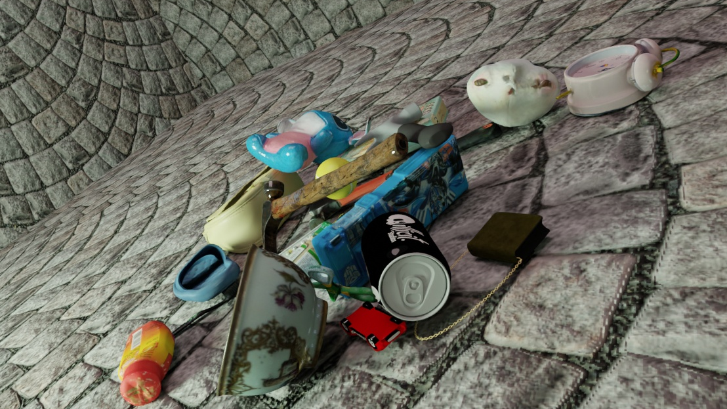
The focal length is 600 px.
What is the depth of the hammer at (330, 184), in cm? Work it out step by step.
Edge pixels: (261, 240), (406, 136)
Physical span across the line of sight ≈ 25.5 cm
Apparent span = √((406 − 261)² + (240 − 136)²) = 178 px
Distance from the camera = focal length × physical span / apparent span = 600 × 25.5 / 178 = 86.0 cm
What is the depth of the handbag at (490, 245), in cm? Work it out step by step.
Edge pixels: (535, 214), (415, 338)
Physical span across the line of sight ≈ 18.0 cm
Apparent span = √((535 − 415)² + (338 − 214)²) = 173 px
Distance from the camera = focal length × physical span / apparent span = 600 × 18.0 / 173 = 62.4 cm
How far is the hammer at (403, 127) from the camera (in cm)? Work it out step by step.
Edge pixels: (356, 133), (446, 140)
Physical span across the line of sight ≈ 12.9 cm
Apparent span = √((446 − 356)² + (140 − 133)²) = 90 px
Distance from the camera = focal length × physical span / apparent span = 600 × 12.9 / 90 = 86.0 cm
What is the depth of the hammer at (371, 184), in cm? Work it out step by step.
Edge pixels: (310, 218), (499, 125)
Physical span across the line of sight ≈ 33.9 cm
Apparent span = √((499 − 310)² + (218 − 125)²) = 211 px
Distance from the camera = focal length × physical span / apparent span = 600 × 33.9 / 211 = 96.4 cm
